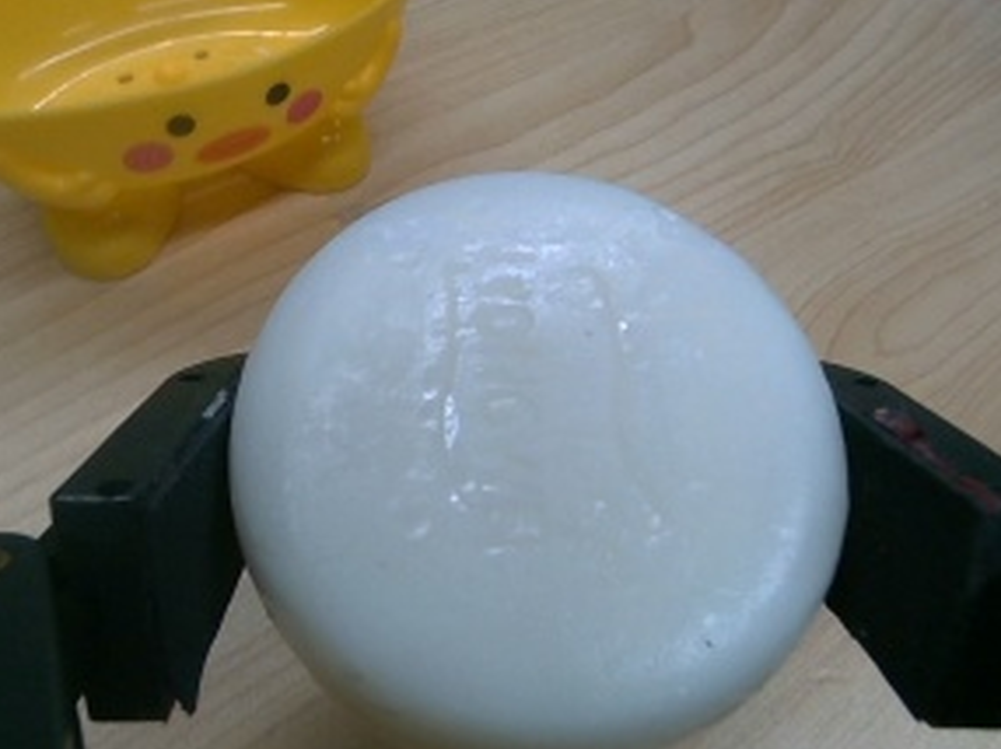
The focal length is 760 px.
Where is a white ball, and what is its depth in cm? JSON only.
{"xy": [537, 446], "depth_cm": 7.1}
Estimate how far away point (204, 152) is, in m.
0.162
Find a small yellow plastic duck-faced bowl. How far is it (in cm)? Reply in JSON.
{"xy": [117, 71], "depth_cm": 19.2}
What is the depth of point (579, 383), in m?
0.074
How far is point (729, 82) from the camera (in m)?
0.248
